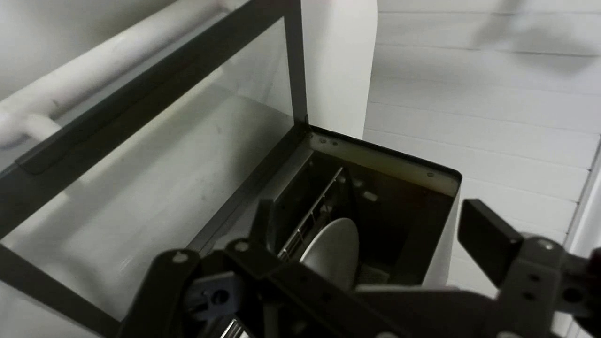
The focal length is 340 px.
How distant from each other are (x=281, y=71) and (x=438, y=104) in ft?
2.295

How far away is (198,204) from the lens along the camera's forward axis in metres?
0.322

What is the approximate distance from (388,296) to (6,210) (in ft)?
0.552

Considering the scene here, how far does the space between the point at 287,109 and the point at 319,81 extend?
109 mm

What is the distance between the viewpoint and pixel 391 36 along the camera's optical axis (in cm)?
90.2

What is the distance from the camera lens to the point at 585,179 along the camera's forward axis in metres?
0.802

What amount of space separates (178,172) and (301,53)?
0.155 metres

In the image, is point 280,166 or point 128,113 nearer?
point 128,113

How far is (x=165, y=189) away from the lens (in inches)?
11.29

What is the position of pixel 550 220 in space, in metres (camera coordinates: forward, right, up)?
(0.880, 0.631, -0.128)

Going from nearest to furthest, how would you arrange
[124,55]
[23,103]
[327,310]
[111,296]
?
[327,310] → [23,103] → [124,55] → [111,296]

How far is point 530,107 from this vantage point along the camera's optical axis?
31.61 inches

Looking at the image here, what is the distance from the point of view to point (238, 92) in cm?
32.8

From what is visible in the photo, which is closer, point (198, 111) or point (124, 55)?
point (124, 55)

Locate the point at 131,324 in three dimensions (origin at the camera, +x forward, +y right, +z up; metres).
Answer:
(0.082, -0.041, -0.037)

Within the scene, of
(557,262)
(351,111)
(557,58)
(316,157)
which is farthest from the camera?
(557,58)

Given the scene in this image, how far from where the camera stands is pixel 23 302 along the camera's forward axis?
0.215 m

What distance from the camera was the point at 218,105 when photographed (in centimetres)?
31.3

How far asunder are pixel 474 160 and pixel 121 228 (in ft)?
2.921

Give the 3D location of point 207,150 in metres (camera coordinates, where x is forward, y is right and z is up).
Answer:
(0.316, -0.087, 0.018)

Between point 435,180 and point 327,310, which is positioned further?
point 435,180

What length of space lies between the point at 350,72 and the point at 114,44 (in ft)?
1.209

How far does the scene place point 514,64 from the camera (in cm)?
78.7
